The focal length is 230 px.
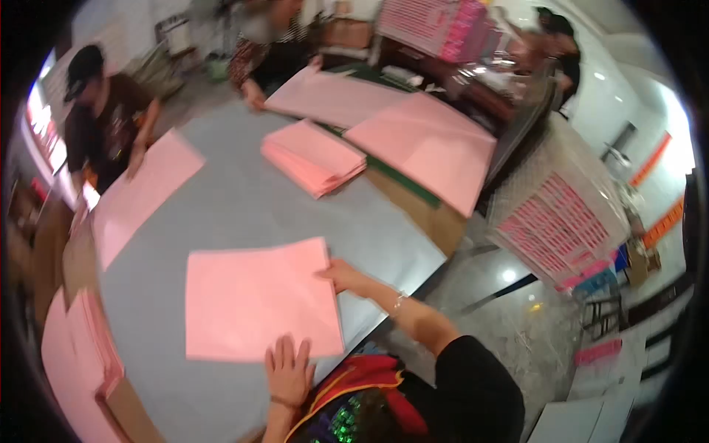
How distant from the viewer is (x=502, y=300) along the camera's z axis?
1.160 metres

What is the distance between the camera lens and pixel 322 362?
399 mm

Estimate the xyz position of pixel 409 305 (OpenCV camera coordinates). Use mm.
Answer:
(101, 151, 396)

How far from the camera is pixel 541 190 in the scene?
0.493m

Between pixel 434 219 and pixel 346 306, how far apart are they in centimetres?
35.3

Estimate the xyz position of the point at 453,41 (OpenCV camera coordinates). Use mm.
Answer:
(500, -931, 793)

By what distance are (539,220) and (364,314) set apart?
615 millimetres

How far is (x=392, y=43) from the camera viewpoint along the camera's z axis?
109.7cm

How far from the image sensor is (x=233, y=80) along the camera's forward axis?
748mm

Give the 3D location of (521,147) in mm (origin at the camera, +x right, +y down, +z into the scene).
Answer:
(657, -303, 679)

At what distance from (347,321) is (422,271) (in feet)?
0.758

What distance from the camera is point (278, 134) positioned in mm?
646

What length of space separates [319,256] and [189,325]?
35.0 centimetres

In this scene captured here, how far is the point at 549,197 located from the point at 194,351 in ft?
3.267

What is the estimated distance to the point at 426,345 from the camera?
14.40 inches

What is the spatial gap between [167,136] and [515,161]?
137.7 cm

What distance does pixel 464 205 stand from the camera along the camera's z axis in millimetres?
697

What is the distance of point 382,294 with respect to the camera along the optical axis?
0.421 m
